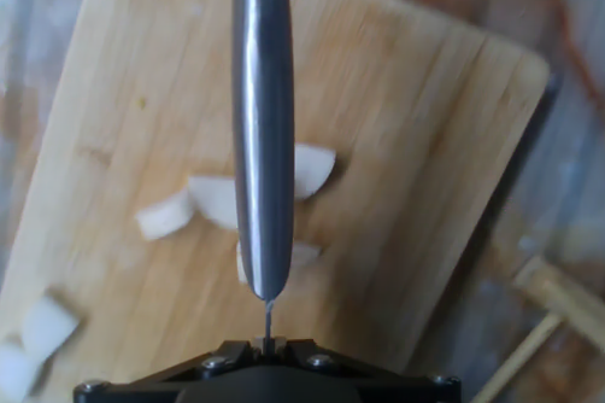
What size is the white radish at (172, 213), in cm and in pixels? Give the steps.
True size ≈ 3.1 cm
Endpoints: (141, 229), (193, 204)
Apparent size = √((193 − 141)² + (229 − 204)²) = 58 px
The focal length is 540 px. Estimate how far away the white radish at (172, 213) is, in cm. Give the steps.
Distance from the camera = focal length × true size ÷ apparent size = 540 × 3.1 ÷ 58 = 28.9 cm
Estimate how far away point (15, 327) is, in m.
0.318
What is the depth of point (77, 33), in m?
0.283
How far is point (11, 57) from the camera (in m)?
0.306
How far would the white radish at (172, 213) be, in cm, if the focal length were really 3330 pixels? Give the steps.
Distance from the camera = focal length × true size ÷ apparent size = 3330 × 3.1 ÷ 58 = 178.0 cm
